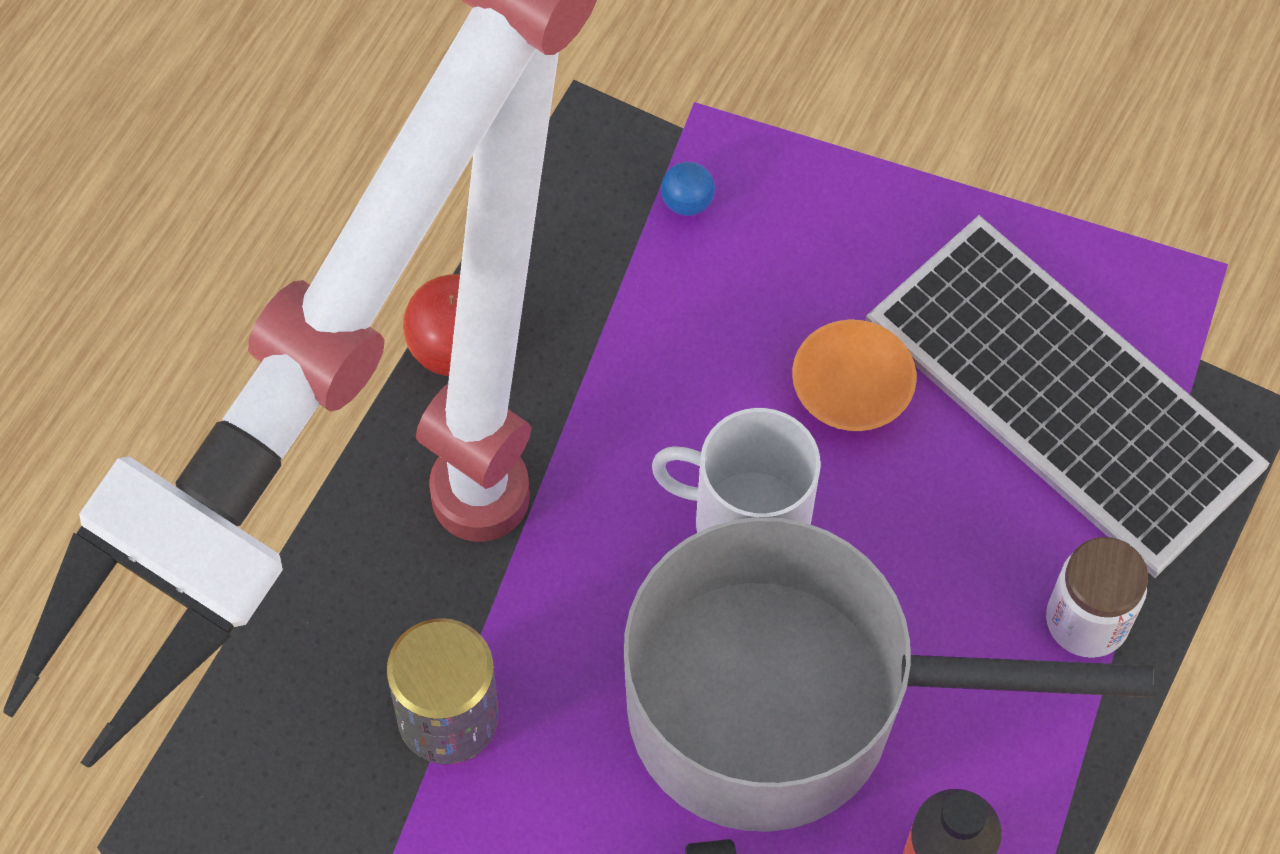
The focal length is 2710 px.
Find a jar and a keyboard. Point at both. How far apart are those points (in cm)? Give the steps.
Jar: pixel (1097, 597), depth ≈ 192.4 cm
Keyboard: pixel (1068, 394), depth ≈ 207.8 cm
Offset in the image plane ≈ 14.6 cm
Depth offset = 207.8 − 192.4 = 15.4 cm
Total distance = √(offset in the image plane² + depth offset²) = √(14.6² + 15.4²) = 21.2 cm
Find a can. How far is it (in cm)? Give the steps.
Pixel: (443, 690)
Opposite edges: (393, 702), (494, 680)
Size in pixels = √((494 − 393)² + (702 − 680)²) = 103 px
Actual size ≈ 7.2 cm
Distance = focal length × actual size ÷ size in pixels = 2710 × 7.2 ÷ 103 = 189.4 cm
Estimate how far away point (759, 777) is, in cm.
195.9
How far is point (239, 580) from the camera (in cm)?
160.9
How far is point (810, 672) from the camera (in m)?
1.99
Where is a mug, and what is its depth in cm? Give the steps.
Pixel: (749, 469)
Opposite edges: (654, 475), (819, 463)
Size in pixels = √((819 − 654)² + (475 − 463)²) = 165 px
Actual size ≈ 12.5 cm
Distance = focal length × actual size ÷ size in pixels = 2710 × 12.5 ÷ 165 = 205.3 cm
